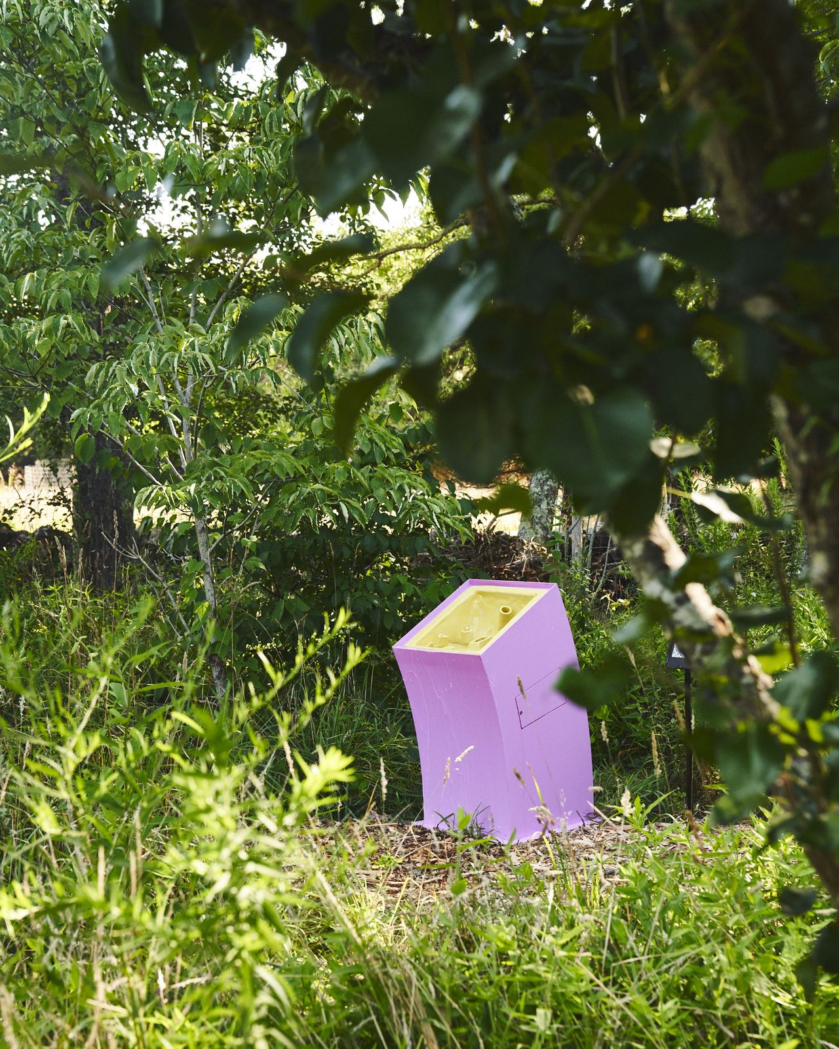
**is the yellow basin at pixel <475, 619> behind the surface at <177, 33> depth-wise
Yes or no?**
Yes.

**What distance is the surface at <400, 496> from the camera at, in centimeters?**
504.7 centimeters.

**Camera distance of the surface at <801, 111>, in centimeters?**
209.7 centimeters.

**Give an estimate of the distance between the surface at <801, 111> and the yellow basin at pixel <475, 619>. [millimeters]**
3022 millimeters.

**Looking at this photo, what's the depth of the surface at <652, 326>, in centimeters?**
199.6 centimeters.

